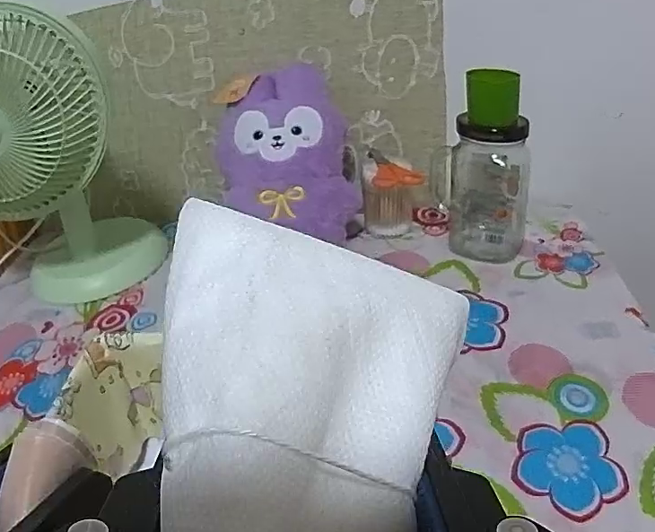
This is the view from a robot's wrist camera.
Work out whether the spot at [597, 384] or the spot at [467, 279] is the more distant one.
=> the spot at [467, 279]
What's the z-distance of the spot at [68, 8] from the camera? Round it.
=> 56 cm
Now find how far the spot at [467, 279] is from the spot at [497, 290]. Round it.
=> 3 cm
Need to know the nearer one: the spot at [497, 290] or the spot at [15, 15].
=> the spot at [15, 15]
